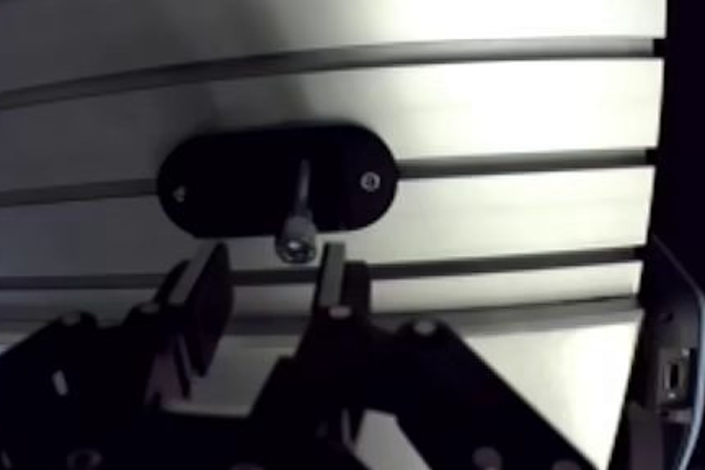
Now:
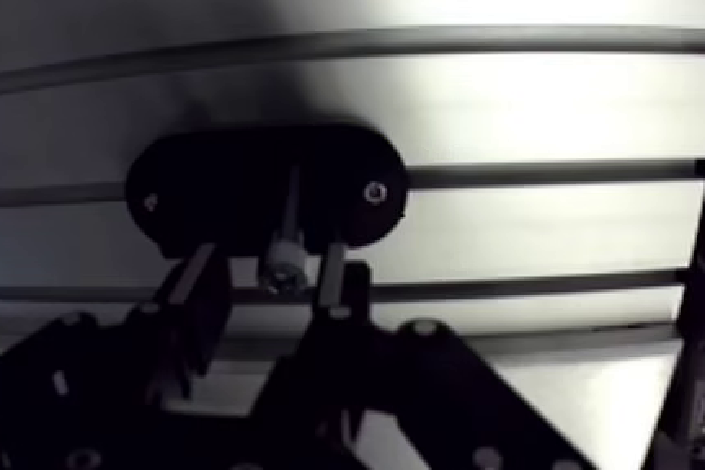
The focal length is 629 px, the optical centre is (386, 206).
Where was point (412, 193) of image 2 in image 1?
[401, 183]
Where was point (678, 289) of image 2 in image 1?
[636, 265]
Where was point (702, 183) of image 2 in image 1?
[651, 170]
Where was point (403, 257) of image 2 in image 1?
[395, 238]
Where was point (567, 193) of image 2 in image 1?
[532, 180]
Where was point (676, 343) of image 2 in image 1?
[638, 313]
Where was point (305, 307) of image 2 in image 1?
[311, 288]
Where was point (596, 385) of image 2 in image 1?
[567, 352]
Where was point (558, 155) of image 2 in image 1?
[524, 148]
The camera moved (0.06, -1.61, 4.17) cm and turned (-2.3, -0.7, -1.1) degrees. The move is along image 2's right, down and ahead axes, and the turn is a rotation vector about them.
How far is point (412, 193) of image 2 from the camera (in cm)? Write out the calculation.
Same point in image 1: (401, 183)
Lens distortion: small
Corrected for the turn = (401, 183) rotated by (2.3, 0.7, 1.1) degrees = (409, 158)
Shift in y = 158 − 193 = -35 px
Pixels from centre = 158 − 206 = -48 px
Depth = (focal length × move down − pixels from centre × move ahead) / shift = (629 × (-1.61) − (-48) × 4.17) / (-35) = (-1012.69 − (-200.16)) / (-35) = -812.53 / (-35) = 23.2 cm
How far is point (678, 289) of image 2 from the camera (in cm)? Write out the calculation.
Same point in image 1: (636, 265)
Lens distortion: too large to triangulate
Depth by eye ≈ 24.5 cm
